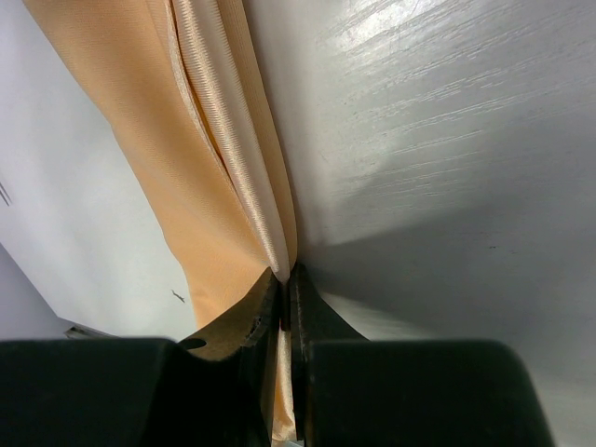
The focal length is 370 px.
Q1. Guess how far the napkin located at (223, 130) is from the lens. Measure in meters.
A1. Looks like 0.109m.

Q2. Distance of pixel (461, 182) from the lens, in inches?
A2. About 3.6in.

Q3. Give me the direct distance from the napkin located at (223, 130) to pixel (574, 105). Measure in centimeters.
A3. My estimate is 8.5cm.

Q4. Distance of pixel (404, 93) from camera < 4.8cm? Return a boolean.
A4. False

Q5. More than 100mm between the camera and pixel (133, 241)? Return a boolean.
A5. True

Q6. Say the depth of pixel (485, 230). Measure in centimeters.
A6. It's about 9.4cm away.

